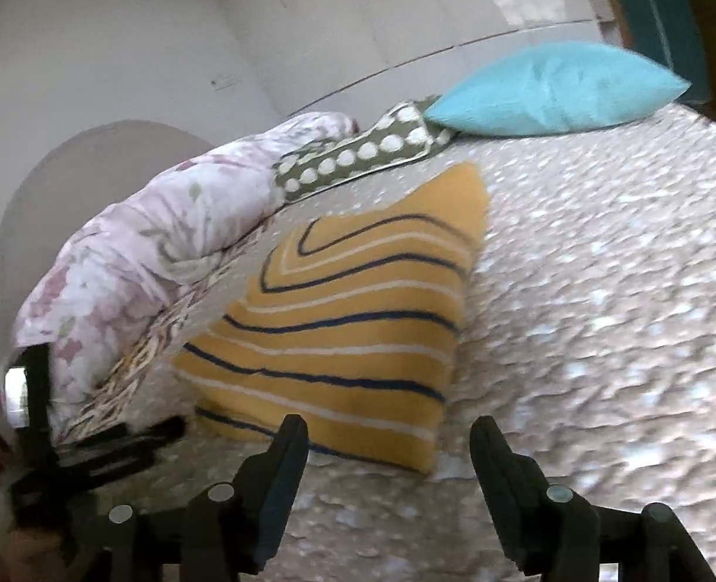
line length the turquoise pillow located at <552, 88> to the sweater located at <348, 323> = 478 millimeters
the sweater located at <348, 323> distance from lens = 219 millimeters
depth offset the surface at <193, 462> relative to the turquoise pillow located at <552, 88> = -168 millimeters
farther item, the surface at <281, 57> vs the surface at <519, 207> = the surface at <281, 57>
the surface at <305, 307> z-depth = 260 millimeters
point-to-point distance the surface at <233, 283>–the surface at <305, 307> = 344 millimeters
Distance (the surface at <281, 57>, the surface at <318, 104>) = 441 millimeters
